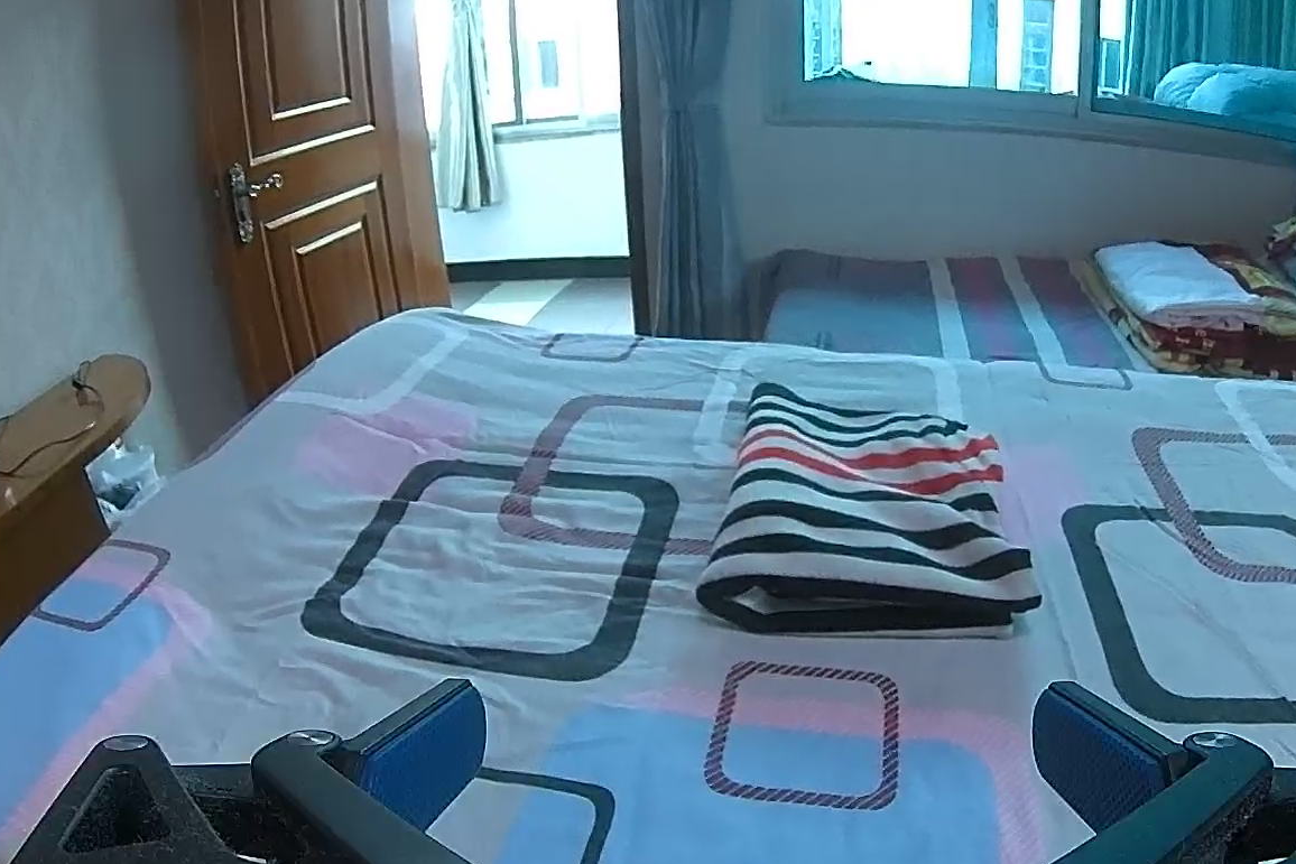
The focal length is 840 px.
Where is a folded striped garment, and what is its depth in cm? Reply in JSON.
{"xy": [863, 526], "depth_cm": 60.7}
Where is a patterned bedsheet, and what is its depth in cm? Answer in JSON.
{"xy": [561, 722], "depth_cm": 47.9}
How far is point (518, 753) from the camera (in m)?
0.458
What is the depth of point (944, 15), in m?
2.139
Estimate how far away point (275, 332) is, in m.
1.834
